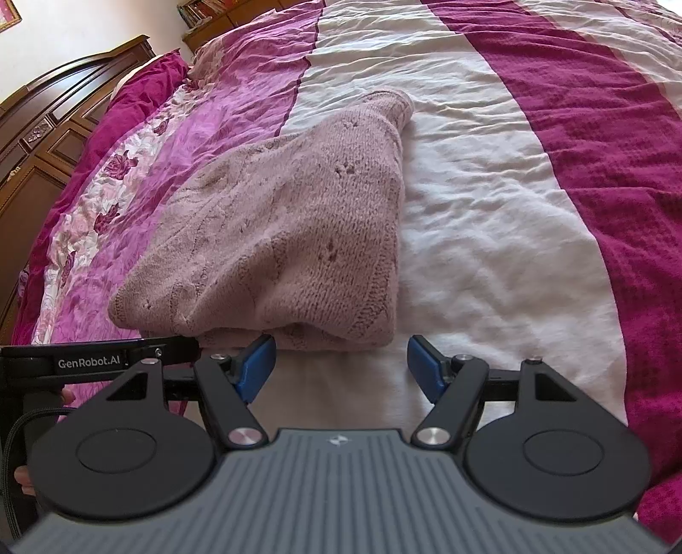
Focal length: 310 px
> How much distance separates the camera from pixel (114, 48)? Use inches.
45.8 in.
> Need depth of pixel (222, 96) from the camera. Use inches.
28.4 in.
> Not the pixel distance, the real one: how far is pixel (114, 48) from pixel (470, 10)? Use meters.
1.896 m.
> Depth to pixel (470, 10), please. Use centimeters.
44.9 cm.
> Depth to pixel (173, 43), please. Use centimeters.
174.3 cm.
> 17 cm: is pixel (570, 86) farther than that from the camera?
Yes.
